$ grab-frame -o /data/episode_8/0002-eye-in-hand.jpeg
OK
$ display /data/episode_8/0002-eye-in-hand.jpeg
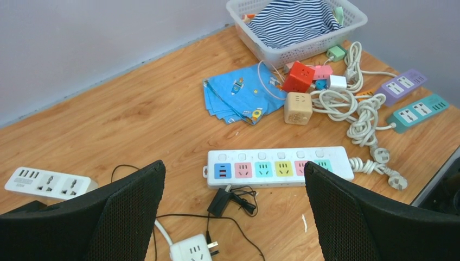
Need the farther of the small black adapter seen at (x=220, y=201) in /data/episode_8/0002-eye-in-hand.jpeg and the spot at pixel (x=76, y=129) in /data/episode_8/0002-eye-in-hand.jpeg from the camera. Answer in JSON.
{"answer": "spot at pixel (x=76, y=129) in /data/episode_8/0002-eye-in-hand.jpeg"}
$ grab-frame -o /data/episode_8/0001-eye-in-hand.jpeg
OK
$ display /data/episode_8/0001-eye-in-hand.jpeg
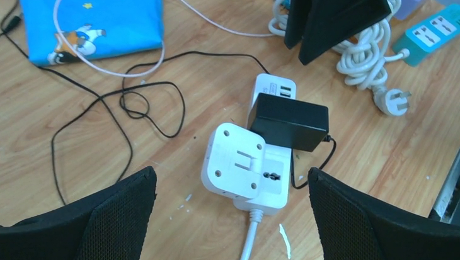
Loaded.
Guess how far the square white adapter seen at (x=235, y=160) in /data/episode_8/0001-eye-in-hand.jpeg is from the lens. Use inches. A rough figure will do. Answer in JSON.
{"answer_in": 10}
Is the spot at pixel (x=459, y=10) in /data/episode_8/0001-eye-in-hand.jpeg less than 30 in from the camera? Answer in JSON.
{"answer": true}
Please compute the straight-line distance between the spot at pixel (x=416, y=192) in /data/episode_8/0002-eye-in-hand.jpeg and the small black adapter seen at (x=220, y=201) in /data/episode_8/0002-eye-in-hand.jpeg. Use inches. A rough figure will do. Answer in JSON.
{"answer_in": 16}
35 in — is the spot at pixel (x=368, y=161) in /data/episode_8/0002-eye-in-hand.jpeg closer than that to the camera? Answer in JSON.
{"answer": true}
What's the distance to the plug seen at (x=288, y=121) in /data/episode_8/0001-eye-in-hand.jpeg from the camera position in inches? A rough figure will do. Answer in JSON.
{"answer_in": 10}
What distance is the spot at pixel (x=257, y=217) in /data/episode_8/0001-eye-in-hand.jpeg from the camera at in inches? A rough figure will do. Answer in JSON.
{"answer_in": 10}
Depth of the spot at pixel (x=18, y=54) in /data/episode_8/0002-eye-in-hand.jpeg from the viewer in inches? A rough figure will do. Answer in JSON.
{"answer_in": 20}
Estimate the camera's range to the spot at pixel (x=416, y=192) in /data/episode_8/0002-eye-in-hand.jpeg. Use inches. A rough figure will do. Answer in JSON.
{"answer_in": 19}
